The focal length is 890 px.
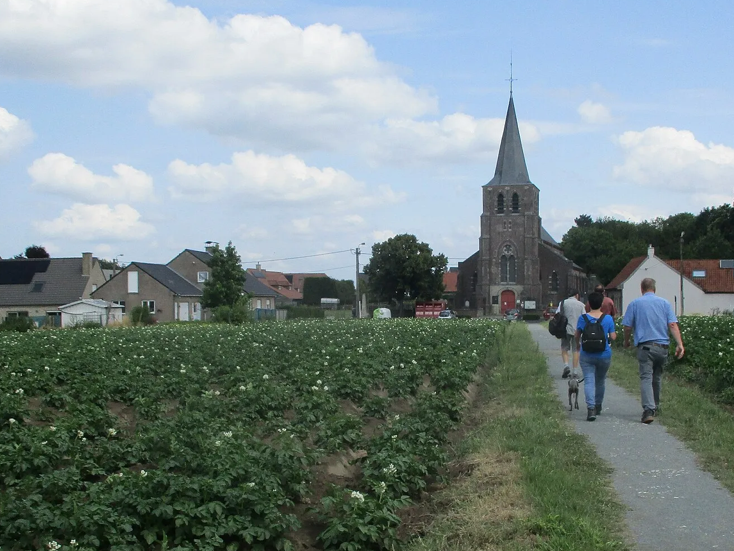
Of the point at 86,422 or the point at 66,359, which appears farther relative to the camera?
the point at 66,359

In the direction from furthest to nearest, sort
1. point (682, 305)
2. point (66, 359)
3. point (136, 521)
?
point (682, 305)
point (66, 359)
point (136, 521)

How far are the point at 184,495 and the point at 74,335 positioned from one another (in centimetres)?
3177

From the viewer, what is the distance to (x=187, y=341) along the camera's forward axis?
26.0m

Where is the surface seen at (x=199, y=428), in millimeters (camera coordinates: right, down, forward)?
(-1626, 1492, 8647)

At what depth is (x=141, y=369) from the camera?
16.6m

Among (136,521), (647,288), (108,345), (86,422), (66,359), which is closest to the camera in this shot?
(136,521)

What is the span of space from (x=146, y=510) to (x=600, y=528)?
3.26 meters

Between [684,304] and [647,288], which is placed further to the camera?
[684,304]

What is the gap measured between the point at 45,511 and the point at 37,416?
23.2 ft

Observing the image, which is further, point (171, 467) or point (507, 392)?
point (507, 392)

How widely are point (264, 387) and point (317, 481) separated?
4.51 meters

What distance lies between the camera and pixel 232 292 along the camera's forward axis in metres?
68.8

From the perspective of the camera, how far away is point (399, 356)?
64.5 ft

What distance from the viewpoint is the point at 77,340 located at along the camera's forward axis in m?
29.4

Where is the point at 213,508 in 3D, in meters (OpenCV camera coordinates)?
(-1.04, 1.57, 5.97)

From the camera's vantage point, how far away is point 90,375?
1566 cm

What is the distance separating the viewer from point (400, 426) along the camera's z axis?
942 cm

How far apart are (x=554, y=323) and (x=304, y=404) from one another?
7435 millimetres

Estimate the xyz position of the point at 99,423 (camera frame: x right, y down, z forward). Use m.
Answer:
(-3.04, 1.68, 10.17)

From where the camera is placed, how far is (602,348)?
40.0 feet

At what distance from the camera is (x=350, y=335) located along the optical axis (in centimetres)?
3035

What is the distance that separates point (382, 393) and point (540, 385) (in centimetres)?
300
